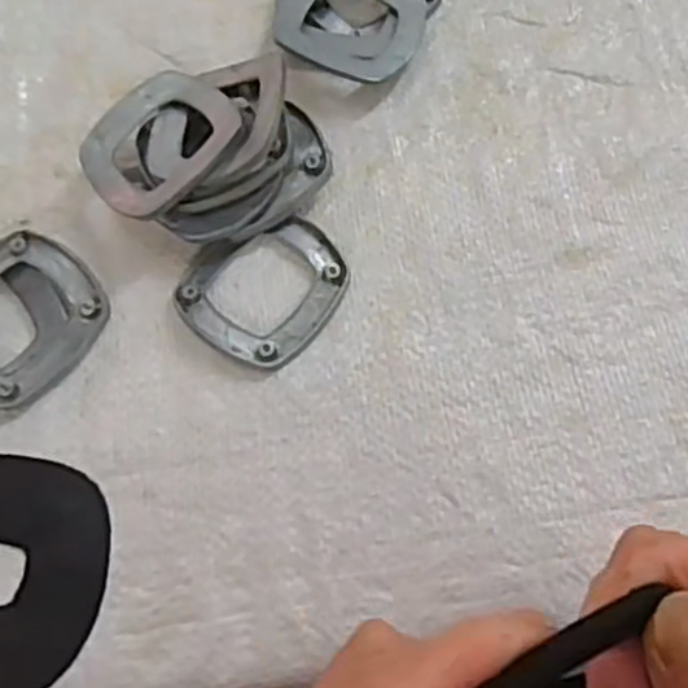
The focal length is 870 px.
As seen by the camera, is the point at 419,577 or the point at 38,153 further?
the point at 38,153

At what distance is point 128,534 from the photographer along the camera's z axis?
32.1 centimetres

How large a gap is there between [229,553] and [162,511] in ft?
0.095

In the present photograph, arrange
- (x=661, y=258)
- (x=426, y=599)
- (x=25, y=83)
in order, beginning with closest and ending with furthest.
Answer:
(x=426, y=599), (x=661, y=258), (x=25, y=83)

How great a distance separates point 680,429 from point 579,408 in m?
0.038

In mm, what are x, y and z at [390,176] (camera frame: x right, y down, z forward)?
(20, -70, 358)

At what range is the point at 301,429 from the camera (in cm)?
32.9

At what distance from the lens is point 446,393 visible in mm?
331

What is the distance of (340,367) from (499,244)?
0.267 ft

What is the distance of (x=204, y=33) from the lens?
1.265 ft

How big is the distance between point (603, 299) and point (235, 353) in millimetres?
145

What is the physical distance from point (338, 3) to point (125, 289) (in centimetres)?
16.2

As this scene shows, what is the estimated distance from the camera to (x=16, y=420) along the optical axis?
33.7cm

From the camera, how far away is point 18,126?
1.230 ft

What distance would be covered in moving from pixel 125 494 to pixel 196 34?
8.01 inches

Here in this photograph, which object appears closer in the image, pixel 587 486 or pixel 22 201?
pixel 587 486

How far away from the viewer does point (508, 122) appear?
1.191 feet

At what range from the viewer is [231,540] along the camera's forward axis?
1.042 feet

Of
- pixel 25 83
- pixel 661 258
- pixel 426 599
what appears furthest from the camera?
pixel 25 83

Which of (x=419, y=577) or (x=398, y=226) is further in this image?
(x=398, y=226)

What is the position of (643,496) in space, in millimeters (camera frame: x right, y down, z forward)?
(107, 54, 314)

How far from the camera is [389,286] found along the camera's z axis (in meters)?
0.345

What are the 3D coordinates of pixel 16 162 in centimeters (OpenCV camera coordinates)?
(-13.9, -7.8, 37.2)
